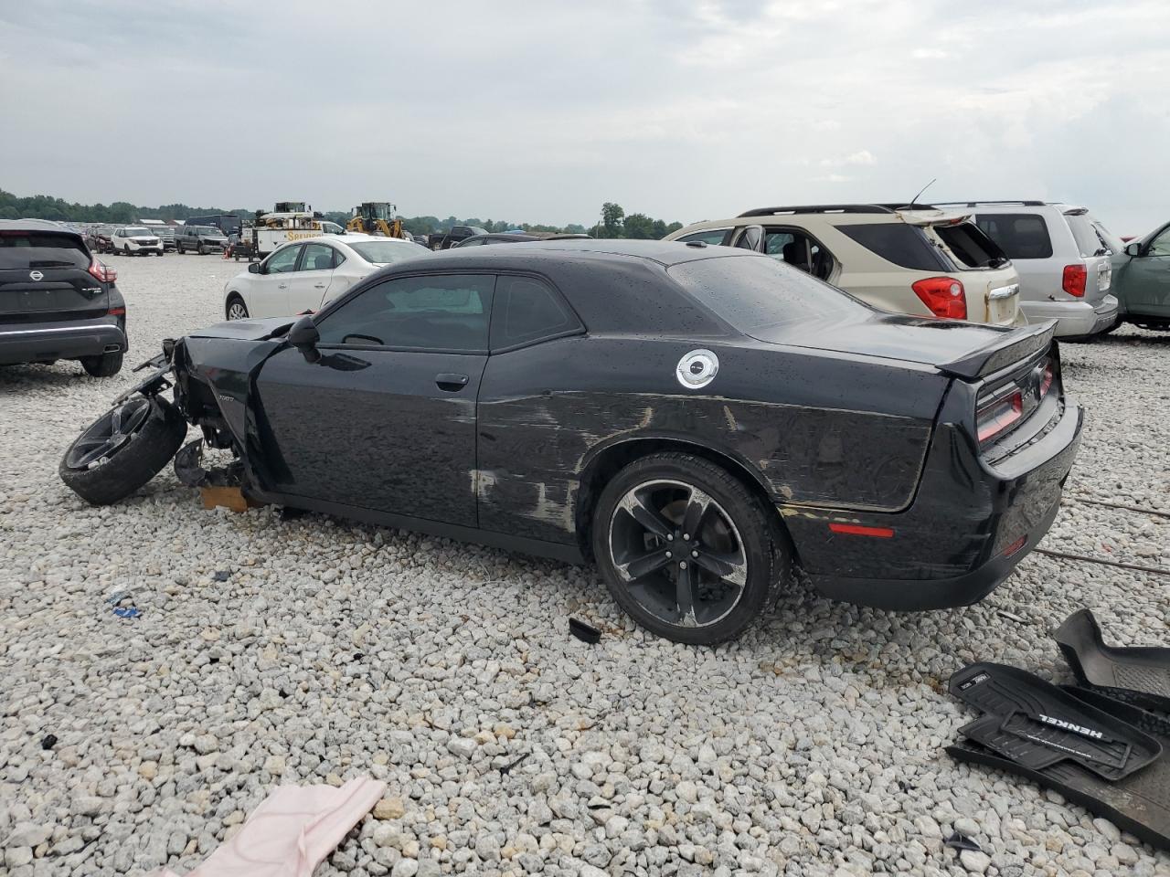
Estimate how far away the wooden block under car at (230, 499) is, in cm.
520.3
